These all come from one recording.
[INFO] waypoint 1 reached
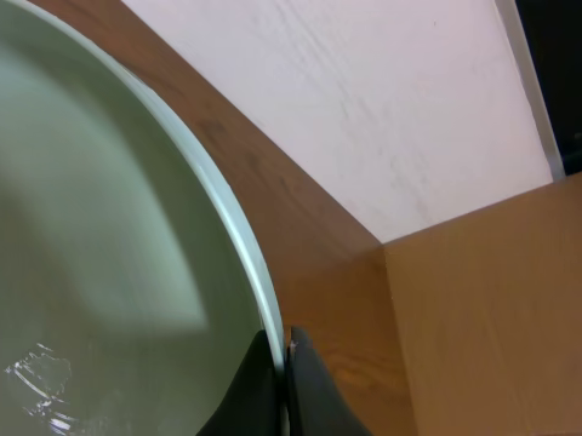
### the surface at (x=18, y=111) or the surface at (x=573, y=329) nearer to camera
The surface at (x=18, y=111).

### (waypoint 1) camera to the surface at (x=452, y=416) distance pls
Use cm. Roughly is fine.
The surface at (x=452, y=416) sits about 58 centimeters away.

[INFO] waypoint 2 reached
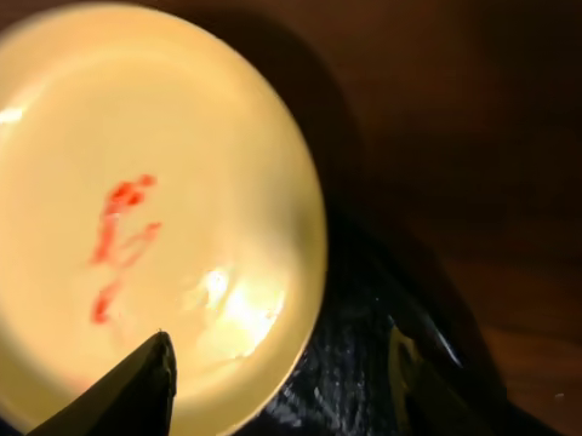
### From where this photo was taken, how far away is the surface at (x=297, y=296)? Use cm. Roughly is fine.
17 centimeters or so.

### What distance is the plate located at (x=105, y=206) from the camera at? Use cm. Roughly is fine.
It's 18 centimeters away.

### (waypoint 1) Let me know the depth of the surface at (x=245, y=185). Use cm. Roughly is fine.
Close to 52 centimeters.

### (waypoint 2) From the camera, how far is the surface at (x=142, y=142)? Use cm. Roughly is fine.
Estimated at 17 centimeters.

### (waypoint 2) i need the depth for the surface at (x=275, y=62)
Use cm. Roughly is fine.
19 centimeters from the camera.

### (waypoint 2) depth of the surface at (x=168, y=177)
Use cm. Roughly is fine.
Looks like 17 centimeters.

